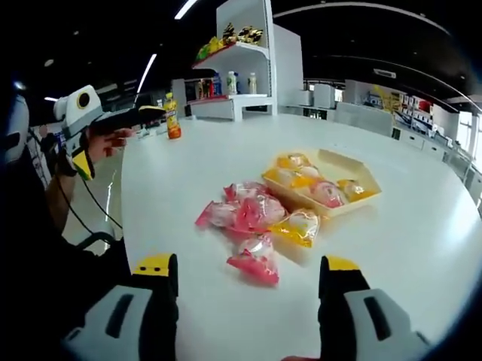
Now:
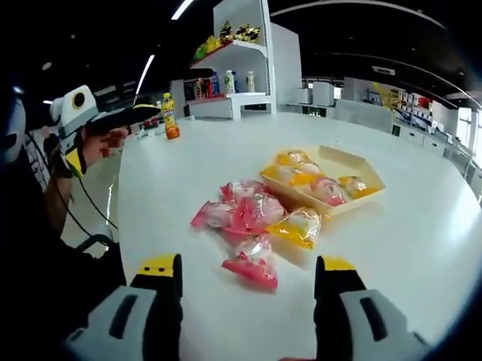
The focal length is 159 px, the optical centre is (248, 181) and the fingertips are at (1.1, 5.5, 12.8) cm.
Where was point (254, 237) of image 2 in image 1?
[257, 236]
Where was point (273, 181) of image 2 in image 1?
[275, 183]
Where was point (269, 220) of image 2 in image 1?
[271, 220]
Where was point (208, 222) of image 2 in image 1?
[212, 222]
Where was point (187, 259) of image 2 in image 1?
[191, 256]
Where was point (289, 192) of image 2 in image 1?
[290, 194]
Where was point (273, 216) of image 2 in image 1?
[274, 216]
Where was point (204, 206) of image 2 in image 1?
[208, 206]
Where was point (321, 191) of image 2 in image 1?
[320, 193]
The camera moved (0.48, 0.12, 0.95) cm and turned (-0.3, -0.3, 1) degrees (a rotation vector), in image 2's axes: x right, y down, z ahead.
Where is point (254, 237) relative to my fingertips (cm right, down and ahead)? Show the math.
Match in image 1: (257, 236)
Lens distortion: small
Corrected for the turn = (257, 236) rotated by (0.3, 0.3, -1) degrees = (259, 235)
Shift in x = 259 − 254 = 5 px, too small to triangulate
Depth ≈ 14.2 cm
Right of the camera ≈ 0.6 cm
Down from the camera ≈ 5.3 cm
Offset = (right, down, depth) − fingertips = (0.6, 5.3, 14.2) − (1.1, 5.5, 12.8) = (-0.5, -0.2, 1.4) cm
Between the fingers? maybe
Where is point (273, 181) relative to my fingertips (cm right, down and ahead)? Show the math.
Match in image 1: (275, 183)
Lens distortion: small
Corrected for the turn = (275, 183) rotated by (0.3, 0.3, -1) degrees = (276, 182)
Shift in x = 276 − 273 = 3 px, too small to triangulate
Depth ≈ 20.7 cm
Right of the camera ≈ 3.4 cm
Down from the camera ≈ 0.1 cm
Offset = (right, down, depth) − fingertips = (3.4, 0.1, 20.7) − (1.1, 5.5, 12.8) = (2.3, -5.4, 7.9) cm
Between the fingers? no
